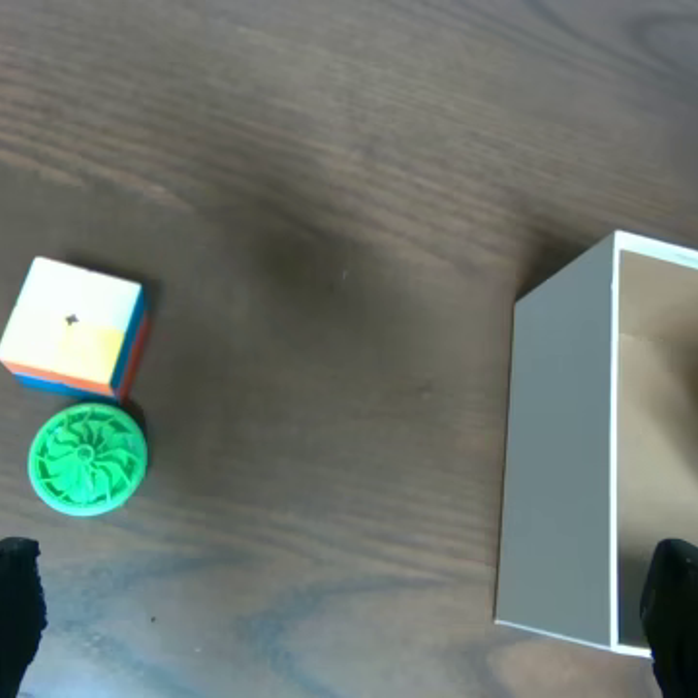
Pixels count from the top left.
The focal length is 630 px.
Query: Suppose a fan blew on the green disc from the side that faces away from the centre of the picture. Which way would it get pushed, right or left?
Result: right
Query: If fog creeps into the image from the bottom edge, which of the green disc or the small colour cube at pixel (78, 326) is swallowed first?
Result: the green disc
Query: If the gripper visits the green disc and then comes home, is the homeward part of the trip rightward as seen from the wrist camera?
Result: yes
